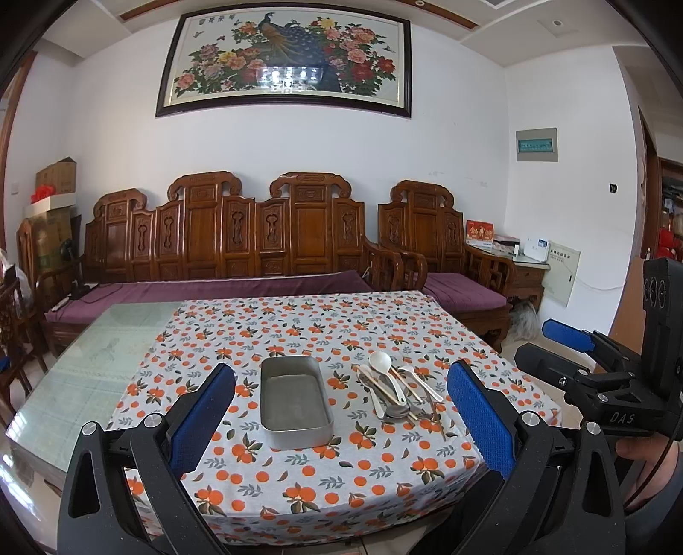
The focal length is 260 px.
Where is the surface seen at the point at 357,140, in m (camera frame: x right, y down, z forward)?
(0.107, -1.013, 1.570)

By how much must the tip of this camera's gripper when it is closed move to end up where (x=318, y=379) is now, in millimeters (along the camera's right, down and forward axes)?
(-50, 161, 422)

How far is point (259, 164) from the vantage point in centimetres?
149.7

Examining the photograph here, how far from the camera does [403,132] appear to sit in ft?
5.26

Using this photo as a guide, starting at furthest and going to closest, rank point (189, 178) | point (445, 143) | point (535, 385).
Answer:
point (445, 143)
point (189, 178)
point (535, 385)

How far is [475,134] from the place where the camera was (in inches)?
66.86

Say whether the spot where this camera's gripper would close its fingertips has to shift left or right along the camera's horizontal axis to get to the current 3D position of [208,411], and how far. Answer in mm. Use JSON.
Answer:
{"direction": "left", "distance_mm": 53}

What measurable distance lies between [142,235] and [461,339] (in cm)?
189.5

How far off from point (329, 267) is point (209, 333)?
1056 mm

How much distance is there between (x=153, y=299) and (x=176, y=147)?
1.02 metres

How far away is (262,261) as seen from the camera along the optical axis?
5.172 ft

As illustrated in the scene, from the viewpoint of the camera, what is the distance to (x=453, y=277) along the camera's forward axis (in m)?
1.70

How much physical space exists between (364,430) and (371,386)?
4.87 inches

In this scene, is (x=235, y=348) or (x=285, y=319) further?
(x=285, y=319)

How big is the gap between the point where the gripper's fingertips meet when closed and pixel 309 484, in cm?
32.5

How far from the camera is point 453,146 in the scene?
170.5 centimetres

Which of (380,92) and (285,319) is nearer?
(285,319)

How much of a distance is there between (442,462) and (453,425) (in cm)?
9.8

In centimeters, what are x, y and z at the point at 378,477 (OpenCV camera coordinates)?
(5.9, 29.4, 33.5)

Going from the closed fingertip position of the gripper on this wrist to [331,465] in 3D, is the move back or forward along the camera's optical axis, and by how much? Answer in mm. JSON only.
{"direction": "forward", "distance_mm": 226}

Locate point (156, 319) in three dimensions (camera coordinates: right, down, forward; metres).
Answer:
(-0.646, 0.102, 0.752)

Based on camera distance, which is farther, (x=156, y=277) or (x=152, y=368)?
(x=156, y=277)

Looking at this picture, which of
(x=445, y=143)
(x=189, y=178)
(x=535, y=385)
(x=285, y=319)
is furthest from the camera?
(x=445, y=143)

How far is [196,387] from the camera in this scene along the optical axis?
1.622 ft

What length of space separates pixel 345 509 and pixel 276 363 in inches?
13.54

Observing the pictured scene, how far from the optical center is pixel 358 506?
29.5 centimetres

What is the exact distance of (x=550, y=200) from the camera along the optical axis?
1477 millimetres
